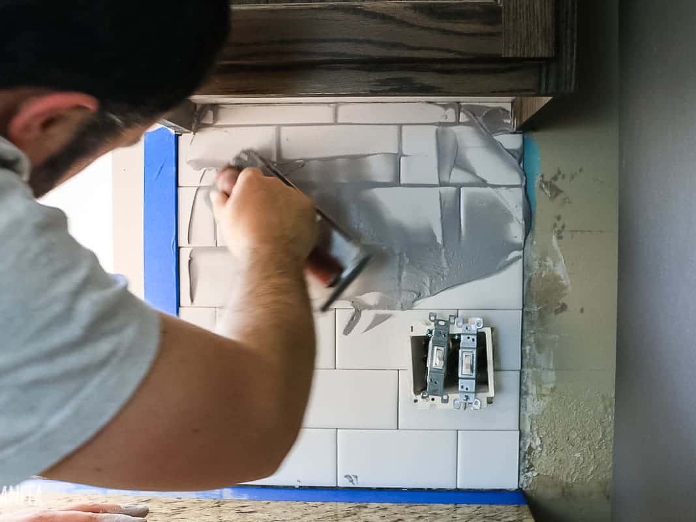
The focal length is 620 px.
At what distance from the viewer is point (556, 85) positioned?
2.11ft

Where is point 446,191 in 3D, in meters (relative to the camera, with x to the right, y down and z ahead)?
(0.17, -0.12, 1.07)

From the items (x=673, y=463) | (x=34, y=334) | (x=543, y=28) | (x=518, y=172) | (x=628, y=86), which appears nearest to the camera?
(x=34, y=334)

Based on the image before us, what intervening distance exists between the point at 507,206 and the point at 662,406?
0.42 meters

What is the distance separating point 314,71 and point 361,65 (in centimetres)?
5

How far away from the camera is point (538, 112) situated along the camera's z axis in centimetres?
89

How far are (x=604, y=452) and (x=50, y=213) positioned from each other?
101 cm

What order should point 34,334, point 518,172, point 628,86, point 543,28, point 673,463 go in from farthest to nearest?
point 518,172 → point 628,86 → point 673,463 → point 543,28 → point 34,334

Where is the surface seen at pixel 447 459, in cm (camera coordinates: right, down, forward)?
(18, 35, 109)

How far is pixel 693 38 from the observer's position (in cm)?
67

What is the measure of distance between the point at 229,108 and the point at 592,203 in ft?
2.13

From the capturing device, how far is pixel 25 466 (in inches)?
13.0

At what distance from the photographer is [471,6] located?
2.04 feet

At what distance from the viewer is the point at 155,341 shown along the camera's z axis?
0.34m

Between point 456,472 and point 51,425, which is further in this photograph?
point 456,472

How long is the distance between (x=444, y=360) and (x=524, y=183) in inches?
13.1

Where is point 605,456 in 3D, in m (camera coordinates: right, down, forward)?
(0.45, 0.34, 1.07)

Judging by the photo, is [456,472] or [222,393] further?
[456,472]

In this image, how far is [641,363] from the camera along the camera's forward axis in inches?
33.5

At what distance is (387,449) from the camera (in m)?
1.10

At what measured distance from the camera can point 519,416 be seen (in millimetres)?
1085

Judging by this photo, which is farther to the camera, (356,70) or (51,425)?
(356,70)

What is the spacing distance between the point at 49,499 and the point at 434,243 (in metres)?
0.81
